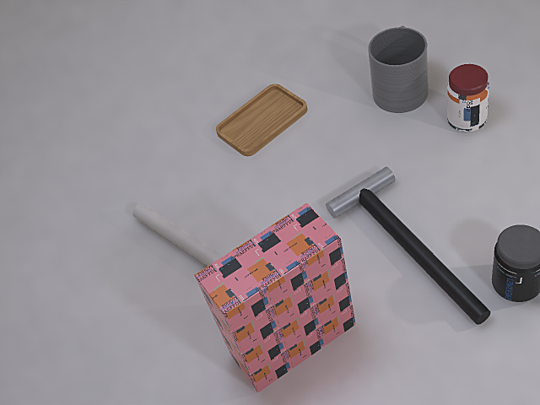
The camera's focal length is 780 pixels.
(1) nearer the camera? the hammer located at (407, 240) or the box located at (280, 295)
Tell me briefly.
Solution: The box is closest.
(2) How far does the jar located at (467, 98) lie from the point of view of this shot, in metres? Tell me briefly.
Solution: Its depth is about 1.176 m.
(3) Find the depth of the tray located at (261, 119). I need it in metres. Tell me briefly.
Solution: The camera is 1.329 m from the tray located at (261, 119).
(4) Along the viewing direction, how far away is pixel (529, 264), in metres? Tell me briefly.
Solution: That's 0.969 m.
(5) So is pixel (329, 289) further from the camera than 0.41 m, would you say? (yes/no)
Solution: yes
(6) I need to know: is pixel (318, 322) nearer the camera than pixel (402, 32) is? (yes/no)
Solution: yes
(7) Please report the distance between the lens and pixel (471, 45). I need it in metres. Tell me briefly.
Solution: The depth is 1.355 m.
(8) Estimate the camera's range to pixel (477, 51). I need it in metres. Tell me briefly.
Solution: I'd estimate 1.343 m.
